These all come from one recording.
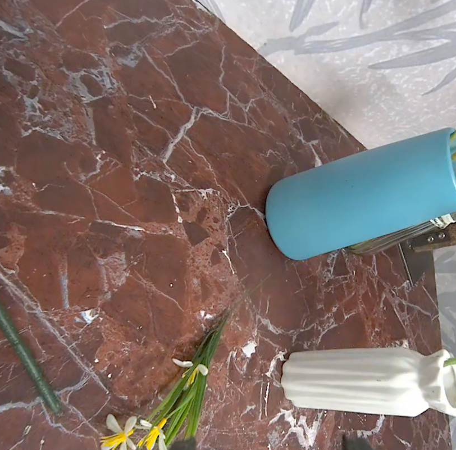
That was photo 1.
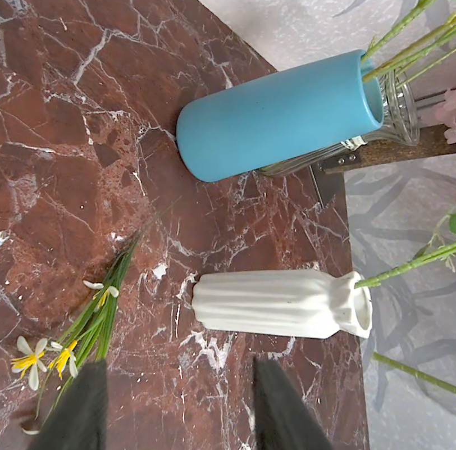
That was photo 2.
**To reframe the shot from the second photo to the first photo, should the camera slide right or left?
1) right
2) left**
2)

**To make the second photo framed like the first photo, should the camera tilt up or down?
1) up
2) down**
1)

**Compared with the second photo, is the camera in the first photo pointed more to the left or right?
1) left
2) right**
1)

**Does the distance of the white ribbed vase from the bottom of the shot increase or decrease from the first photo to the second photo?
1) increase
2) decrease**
1)

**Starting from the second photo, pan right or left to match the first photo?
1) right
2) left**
2)

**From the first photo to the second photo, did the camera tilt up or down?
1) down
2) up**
1)

